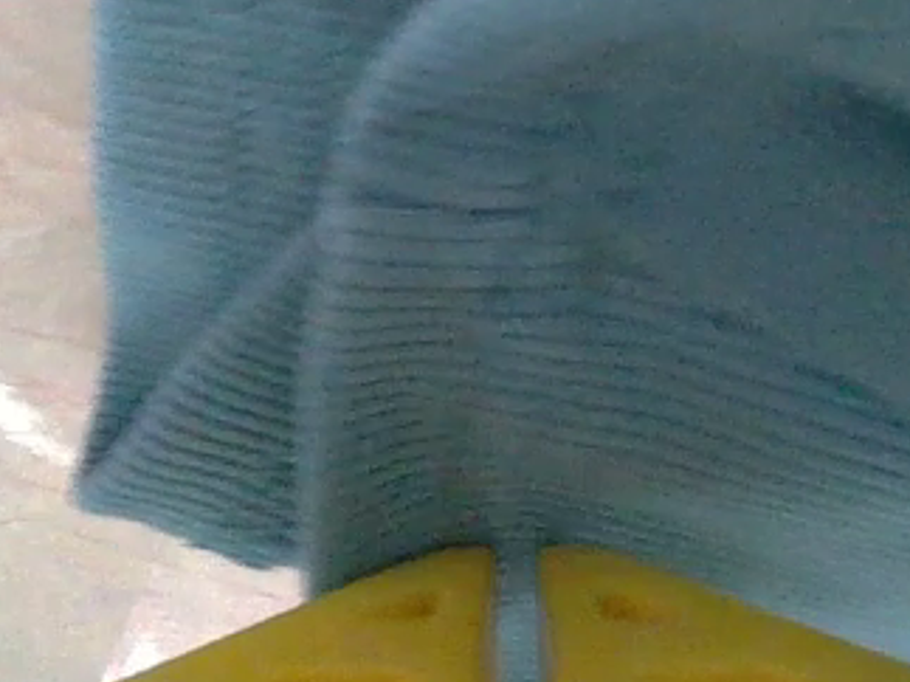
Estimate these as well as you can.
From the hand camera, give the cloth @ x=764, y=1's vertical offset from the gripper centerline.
5.4 cm up

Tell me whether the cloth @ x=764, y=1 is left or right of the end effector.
right

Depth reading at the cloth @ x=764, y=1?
6.5 cm

